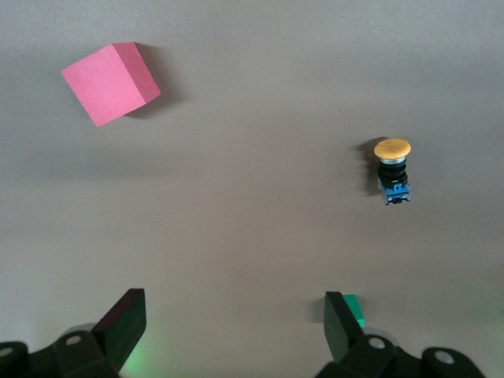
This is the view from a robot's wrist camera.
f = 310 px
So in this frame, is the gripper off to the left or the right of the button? left
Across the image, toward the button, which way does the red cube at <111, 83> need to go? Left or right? right
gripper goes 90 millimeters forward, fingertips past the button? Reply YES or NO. NO
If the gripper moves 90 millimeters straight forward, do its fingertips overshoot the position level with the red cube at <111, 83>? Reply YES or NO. NO
